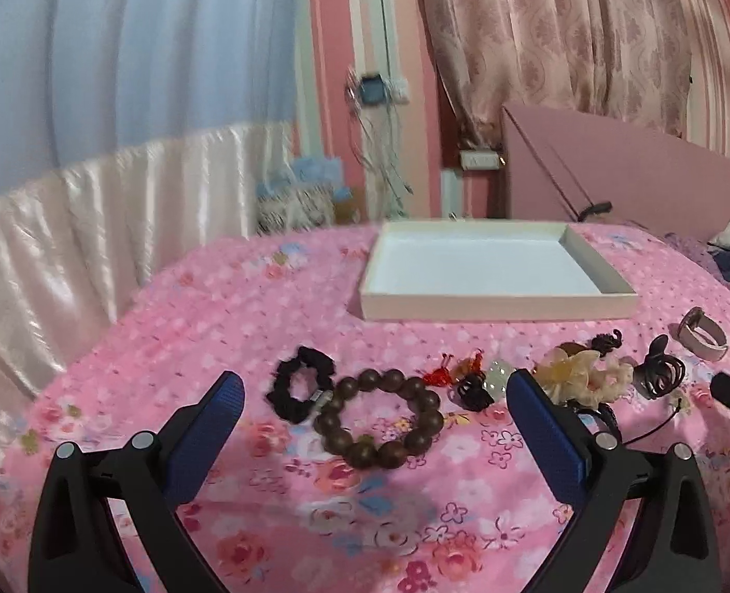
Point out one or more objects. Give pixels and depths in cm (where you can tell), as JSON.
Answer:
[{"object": "pink floral bedspread", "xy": [218, 316], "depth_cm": 35.8}, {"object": "black scrunchie", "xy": [300, 389], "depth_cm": 26.7}, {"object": "wooden bead bracelet", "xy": [382, 420]}, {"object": "red knotted charm", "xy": [452, 374], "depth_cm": 26.7}]

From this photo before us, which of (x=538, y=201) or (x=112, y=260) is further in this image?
(x=538, y=201)

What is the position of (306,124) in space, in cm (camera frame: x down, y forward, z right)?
(-65.2, 108.3, -22.9)

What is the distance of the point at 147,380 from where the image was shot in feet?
0.882

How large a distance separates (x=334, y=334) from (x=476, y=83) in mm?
1114

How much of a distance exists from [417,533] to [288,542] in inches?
3.07

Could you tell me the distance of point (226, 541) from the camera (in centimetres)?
14.5

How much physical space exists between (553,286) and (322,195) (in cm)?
64.8

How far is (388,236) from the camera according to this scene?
20.92 inches

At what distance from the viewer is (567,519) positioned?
0.134 m

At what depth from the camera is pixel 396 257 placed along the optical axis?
476 millimetres

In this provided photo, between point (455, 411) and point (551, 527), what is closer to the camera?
point (551, 527)

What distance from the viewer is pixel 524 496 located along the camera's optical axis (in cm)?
15.7

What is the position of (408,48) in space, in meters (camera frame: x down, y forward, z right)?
(-0.896, 0.899, 0.153)

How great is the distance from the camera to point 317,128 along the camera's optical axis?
1091 mm

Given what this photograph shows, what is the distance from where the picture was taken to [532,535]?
0.132 metres

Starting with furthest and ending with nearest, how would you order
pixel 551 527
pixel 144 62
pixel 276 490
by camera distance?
pixel 144 62
pixel 276 490
pixel 551 527

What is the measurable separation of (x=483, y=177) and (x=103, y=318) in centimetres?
125.3
